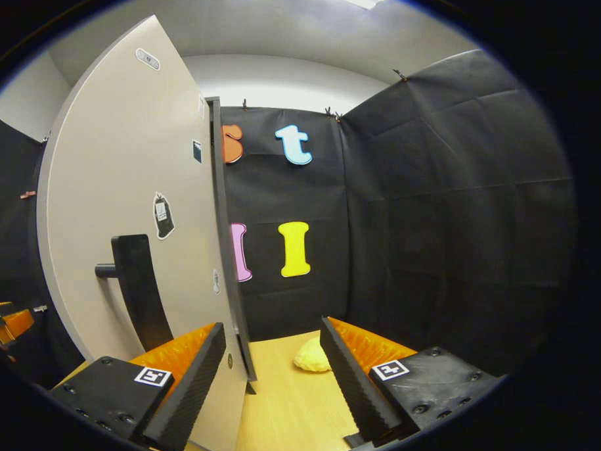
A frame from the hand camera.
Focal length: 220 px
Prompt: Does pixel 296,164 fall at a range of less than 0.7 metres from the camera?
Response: No

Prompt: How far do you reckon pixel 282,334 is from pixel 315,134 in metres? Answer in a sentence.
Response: Between pixel 282,334 and pixel 315,134, the distance is 1.51 metres.

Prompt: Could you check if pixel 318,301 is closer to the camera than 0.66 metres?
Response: No

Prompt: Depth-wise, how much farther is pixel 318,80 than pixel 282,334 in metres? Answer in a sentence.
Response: How much farther pixel 318,80 is than pixel 282,334 from the camera: 0.29 metres.

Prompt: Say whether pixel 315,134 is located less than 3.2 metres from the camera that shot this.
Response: Yes

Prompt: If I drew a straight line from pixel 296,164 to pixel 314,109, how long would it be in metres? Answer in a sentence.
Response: The Euclidean distance from pixel 296,164 to pixel 314,109 measures 0.62 metres.

